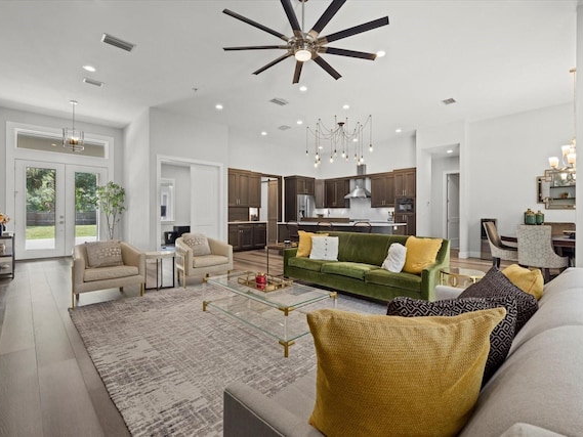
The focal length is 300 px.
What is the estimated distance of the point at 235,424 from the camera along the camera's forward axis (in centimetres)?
96

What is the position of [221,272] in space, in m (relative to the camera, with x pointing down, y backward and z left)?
(0.86, -4.78, 1.10)

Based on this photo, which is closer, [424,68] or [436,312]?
[436,312]

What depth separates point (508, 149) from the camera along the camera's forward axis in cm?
667

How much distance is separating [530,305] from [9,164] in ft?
29.8

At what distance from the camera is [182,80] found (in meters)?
5.13

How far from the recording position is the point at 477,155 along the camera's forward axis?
710 cm

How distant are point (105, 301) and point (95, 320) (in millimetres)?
730

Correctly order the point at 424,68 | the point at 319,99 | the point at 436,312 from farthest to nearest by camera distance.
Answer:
the point at 319,99, the point at 424,68, the point at 436,312

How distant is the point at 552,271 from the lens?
542 centimetres

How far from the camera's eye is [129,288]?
4.50 meters

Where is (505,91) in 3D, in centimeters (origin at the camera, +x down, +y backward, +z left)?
(-233, -543, -394)

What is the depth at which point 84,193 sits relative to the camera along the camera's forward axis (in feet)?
25.1

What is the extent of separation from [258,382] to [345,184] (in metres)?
8.46

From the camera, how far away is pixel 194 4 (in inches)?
129

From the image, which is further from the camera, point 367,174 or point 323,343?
point 367,174

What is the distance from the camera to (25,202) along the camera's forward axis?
6.91 meters

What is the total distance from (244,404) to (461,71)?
18.0 feet

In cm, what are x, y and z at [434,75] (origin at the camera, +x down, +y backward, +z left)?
(-232, -479, -232)

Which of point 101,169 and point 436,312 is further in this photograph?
point 101,169

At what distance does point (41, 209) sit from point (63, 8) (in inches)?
214

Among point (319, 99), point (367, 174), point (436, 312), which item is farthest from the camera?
point (367, 174)

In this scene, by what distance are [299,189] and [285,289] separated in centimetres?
686
